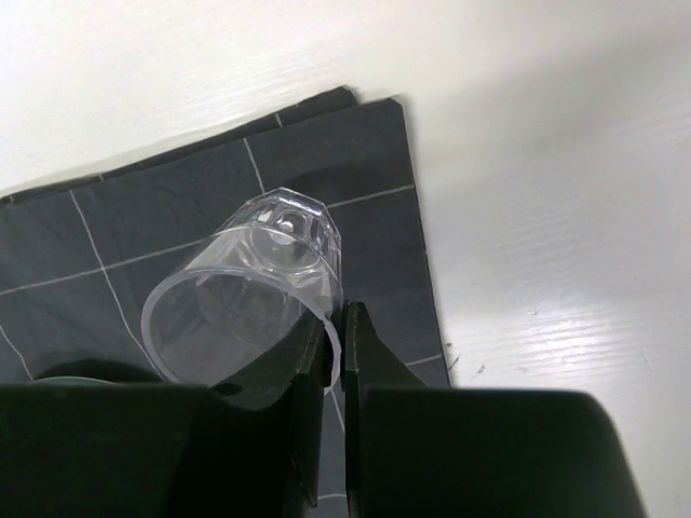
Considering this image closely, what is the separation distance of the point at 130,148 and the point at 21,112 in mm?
61

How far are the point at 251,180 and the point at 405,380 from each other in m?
0.151

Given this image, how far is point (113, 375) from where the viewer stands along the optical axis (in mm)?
250

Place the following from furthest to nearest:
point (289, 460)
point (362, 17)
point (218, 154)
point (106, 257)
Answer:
point (106, 257), point (218, 154), point (362, 17), point (289, 460)

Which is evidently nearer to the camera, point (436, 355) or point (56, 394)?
point (56, 394)

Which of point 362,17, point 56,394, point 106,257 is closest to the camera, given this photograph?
point 56,394

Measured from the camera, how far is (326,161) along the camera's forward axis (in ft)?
0.649

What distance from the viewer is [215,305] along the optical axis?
158 mm

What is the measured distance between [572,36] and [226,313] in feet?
0.584

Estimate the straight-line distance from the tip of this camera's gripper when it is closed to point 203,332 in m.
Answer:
0.050

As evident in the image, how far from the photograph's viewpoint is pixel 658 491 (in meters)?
0.226

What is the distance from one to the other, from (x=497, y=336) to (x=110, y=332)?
0.707ft

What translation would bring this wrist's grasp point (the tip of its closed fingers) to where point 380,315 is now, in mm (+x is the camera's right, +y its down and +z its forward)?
(19, 11, 68)

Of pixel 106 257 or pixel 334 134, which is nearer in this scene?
pixel 334 134

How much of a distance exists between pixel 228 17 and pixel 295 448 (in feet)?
0.626

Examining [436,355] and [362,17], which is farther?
[436,355]

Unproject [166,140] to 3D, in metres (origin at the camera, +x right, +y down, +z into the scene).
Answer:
(-0.094, -0.057, 0.210)

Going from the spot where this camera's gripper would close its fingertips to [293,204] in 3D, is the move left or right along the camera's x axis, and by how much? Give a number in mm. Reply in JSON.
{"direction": "left", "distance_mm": 23}

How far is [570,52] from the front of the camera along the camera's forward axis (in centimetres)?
17.3

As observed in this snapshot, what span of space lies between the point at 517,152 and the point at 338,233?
0.295 feet

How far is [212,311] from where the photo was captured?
0.514 ft

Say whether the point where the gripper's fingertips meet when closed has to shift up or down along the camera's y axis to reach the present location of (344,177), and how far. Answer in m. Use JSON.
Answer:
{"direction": "up", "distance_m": 0.056}

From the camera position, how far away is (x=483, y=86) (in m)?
0.182

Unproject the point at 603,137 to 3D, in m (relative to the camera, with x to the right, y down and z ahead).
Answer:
(0.107, -0.051, 0.181)

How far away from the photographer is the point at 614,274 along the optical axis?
196 mm

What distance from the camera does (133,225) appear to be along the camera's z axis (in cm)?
22.1

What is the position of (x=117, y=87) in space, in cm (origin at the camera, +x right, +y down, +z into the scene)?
(-11.7, -8.2, 20.6)
